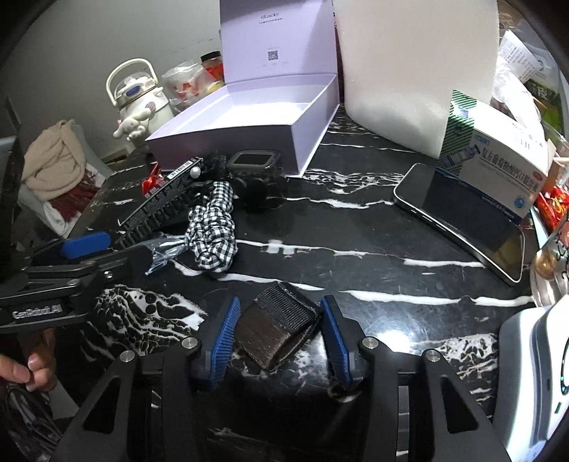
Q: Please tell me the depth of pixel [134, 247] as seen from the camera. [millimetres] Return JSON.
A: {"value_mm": 122}
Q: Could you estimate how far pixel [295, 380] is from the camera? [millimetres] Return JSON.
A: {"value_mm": 108}
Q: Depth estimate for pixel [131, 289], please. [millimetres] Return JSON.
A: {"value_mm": 168}
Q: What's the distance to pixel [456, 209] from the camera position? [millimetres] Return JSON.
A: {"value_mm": 144}
